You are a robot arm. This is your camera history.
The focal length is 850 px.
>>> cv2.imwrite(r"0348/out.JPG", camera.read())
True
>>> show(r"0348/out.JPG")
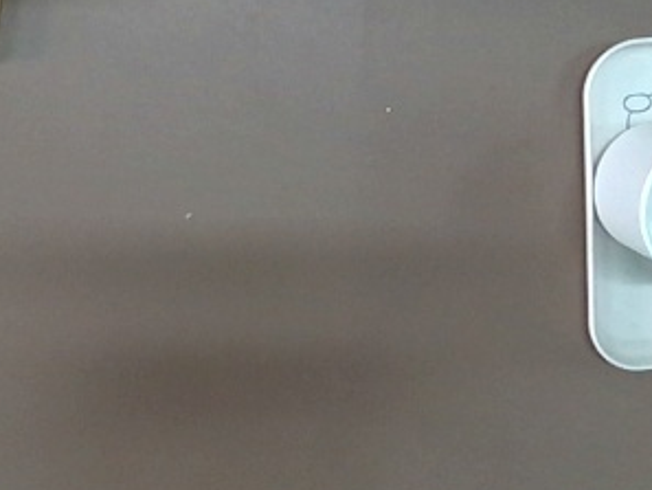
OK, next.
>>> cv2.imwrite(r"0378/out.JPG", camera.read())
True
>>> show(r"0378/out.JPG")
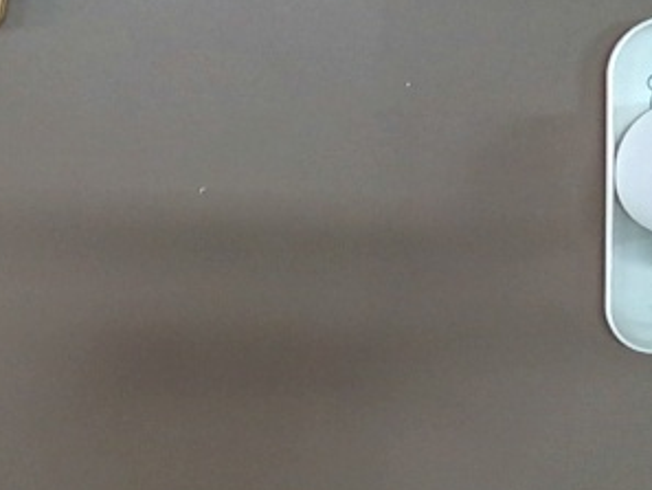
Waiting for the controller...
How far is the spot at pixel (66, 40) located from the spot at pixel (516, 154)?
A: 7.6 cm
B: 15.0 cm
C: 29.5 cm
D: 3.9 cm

C: 29.5 cm

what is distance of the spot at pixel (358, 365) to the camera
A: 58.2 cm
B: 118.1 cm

A: 58.2 cm

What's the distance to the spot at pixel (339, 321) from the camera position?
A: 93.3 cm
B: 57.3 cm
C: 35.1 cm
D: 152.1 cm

B: 57.3 cm

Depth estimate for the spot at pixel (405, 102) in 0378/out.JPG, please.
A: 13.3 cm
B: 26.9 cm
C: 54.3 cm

C: 54.3 cm

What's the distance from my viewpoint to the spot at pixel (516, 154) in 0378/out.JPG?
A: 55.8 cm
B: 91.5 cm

A: 55.8 cm

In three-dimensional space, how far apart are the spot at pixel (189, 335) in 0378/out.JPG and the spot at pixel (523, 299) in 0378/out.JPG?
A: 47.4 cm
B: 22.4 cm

B: 22.4 cm

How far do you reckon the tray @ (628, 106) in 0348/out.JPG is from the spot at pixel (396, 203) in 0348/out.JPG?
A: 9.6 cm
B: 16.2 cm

B: 16.2 cm

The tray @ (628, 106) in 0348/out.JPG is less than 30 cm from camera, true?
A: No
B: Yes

A: No

